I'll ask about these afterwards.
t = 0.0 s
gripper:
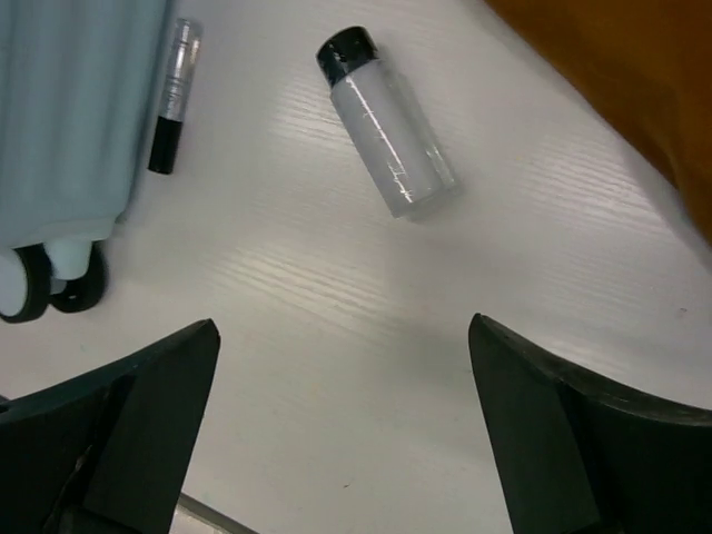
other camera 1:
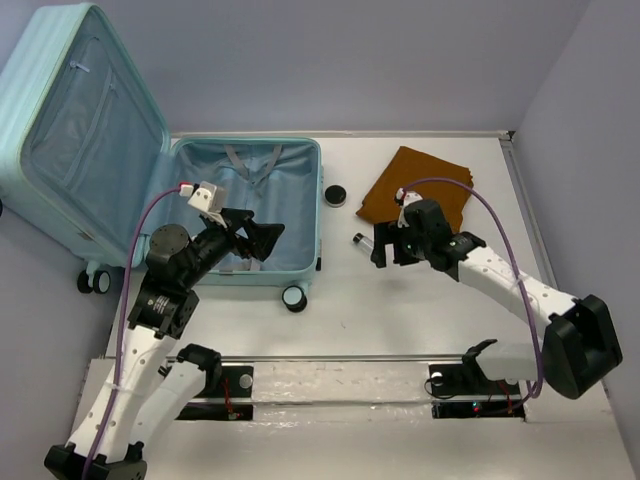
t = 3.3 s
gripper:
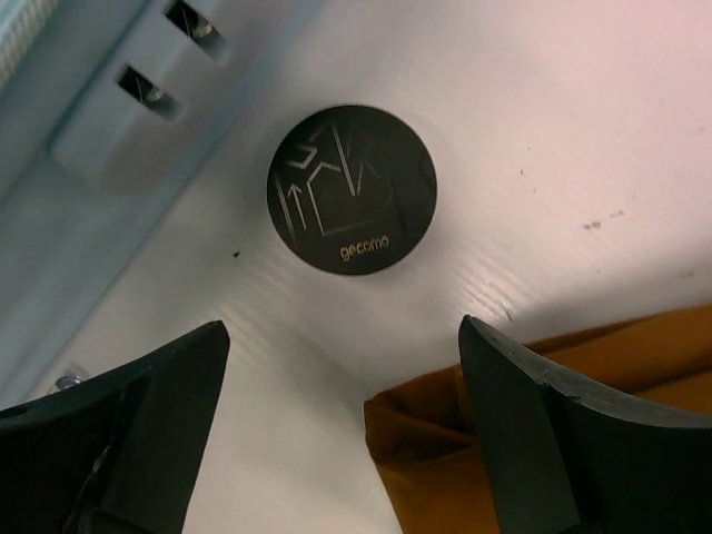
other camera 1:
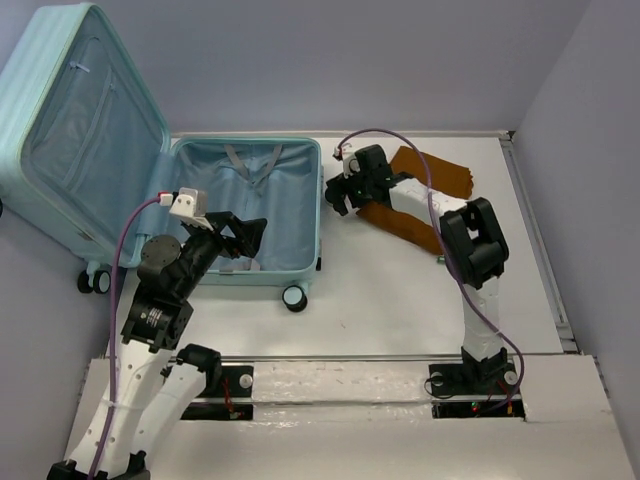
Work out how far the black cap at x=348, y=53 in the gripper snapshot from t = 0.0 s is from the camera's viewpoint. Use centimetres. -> 20.8 cm
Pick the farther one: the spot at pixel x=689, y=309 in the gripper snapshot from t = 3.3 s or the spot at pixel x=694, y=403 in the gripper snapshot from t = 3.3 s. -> the spot at pixel x=689, y=309 in the gripper snapshot from t = 3.3 s
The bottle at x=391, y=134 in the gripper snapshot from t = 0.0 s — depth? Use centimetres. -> 21.3 cm
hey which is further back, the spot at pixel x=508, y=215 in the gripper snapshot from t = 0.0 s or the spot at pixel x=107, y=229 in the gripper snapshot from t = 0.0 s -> the spot at pixel x=107, y=229 in the gripper snapshot from t = 0.0 s
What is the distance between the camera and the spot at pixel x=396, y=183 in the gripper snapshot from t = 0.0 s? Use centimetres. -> 21.6 cm
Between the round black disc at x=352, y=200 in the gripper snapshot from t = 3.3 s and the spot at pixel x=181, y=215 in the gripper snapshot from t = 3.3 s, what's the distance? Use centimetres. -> 7.9 cm
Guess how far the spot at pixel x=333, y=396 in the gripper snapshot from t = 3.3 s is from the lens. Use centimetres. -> 19.4 cm
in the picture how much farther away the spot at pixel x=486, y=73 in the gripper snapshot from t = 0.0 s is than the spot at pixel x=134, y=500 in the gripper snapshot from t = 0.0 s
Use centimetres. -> 12.4 cm
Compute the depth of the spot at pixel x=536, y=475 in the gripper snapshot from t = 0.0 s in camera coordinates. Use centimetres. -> 9.5 cm
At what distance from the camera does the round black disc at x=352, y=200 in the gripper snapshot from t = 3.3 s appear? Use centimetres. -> 16.5 cm
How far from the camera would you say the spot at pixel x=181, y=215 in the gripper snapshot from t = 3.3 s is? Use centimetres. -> 19.1 cm
